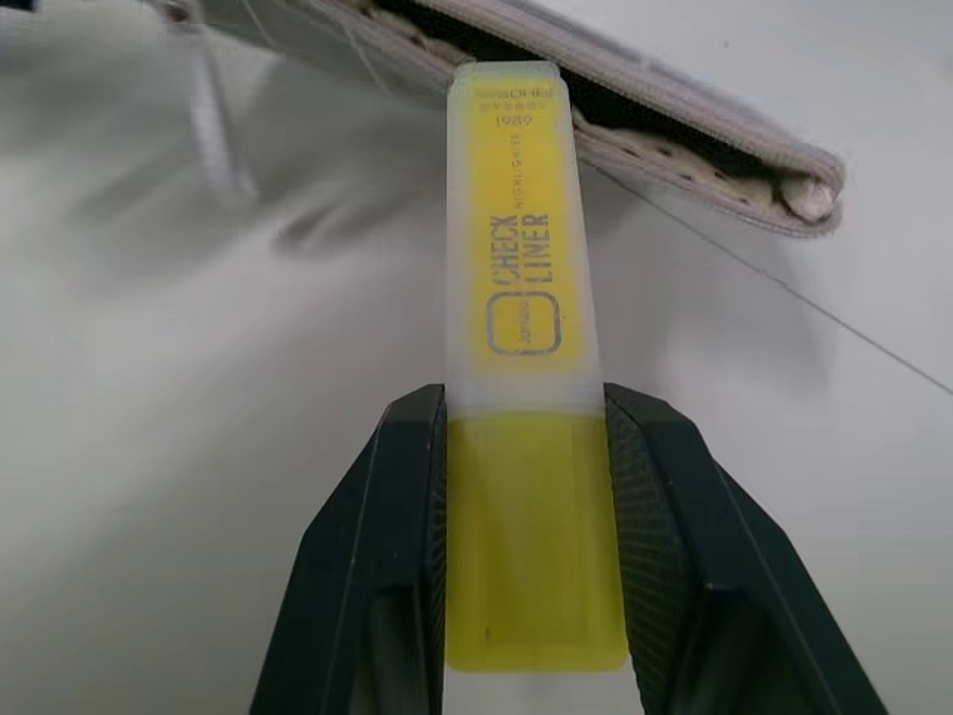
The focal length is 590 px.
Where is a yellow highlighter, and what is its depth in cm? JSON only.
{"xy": [533, 584], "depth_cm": 8.0}
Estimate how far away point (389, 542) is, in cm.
6.1
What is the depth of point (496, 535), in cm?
8.2
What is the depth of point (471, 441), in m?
0.086
